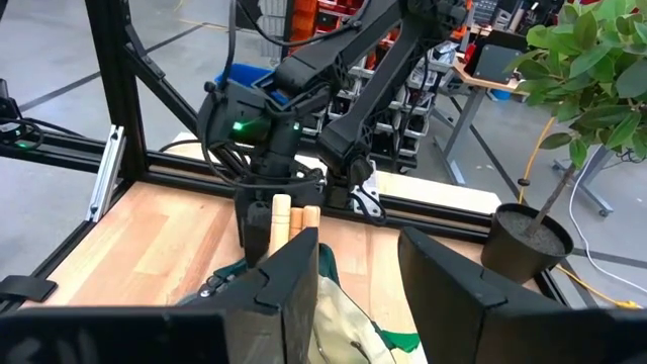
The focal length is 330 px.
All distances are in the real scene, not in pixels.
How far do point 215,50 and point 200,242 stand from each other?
366.3 centimetres

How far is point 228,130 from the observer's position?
36.5 cm

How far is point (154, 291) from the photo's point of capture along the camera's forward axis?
42.2 centimetres

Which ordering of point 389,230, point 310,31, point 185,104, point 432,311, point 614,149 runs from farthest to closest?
1. point 310,31
2. point 389,230
3. point 185,104
4. point 614,149
5. point 432,311

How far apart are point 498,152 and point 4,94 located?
10.784 feet

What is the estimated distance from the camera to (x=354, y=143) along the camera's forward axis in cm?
50.7

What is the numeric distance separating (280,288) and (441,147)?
9.585 ft

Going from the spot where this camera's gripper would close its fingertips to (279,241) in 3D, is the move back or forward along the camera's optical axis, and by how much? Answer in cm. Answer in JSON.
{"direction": "forward", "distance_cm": 19.9}

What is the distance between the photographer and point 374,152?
7.575ft

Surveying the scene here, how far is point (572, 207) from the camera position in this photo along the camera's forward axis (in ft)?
8.164

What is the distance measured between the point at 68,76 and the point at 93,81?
8.28 inches

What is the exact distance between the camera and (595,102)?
1.182ft

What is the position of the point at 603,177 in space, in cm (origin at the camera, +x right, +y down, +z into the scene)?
(257.9, -6.1, 301.2)

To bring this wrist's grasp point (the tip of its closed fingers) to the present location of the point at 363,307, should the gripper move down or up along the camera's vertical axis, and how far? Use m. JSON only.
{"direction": "down", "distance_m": 0.156}

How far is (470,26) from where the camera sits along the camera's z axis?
211.6 cm

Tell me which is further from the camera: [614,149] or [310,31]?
[310,31]

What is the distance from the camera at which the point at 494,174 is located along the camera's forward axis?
2639 mm

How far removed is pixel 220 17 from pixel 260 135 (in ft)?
16.160

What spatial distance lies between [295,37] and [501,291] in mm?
2550

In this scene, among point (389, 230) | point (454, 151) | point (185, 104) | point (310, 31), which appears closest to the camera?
point (185, 104)

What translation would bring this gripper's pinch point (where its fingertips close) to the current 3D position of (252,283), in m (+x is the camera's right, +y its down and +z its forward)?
(-0.026, 0.002, -0.042)

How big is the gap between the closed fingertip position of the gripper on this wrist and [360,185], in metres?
0.478

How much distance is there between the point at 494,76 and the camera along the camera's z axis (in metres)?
1.952

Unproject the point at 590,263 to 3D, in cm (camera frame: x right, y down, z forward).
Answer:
(163.5, 48.8, 199.6)

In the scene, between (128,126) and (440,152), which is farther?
(440,152)

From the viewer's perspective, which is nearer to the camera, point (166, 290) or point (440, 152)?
point (166, 290)

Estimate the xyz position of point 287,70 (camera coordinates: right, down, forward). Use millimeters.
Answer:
(-47, -141, 406)
